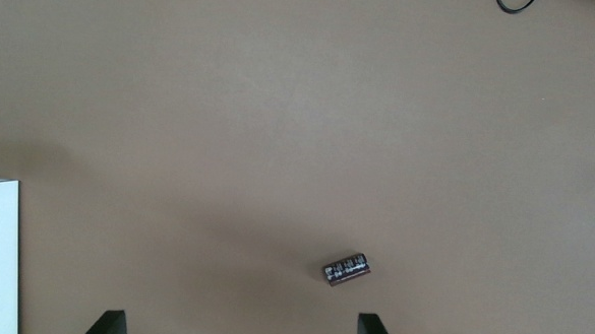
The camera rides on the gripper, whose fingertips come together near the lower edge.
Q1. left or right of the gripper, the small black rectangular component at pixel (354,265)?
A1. Right

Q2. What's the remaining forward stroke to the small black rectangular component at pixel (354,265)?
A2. ~38.2 centimeters

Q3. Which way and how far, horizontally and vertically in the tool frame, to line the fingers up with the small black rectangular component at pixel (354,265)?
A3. Right by 13.1 centimeters, then down by 10.6 centimeters

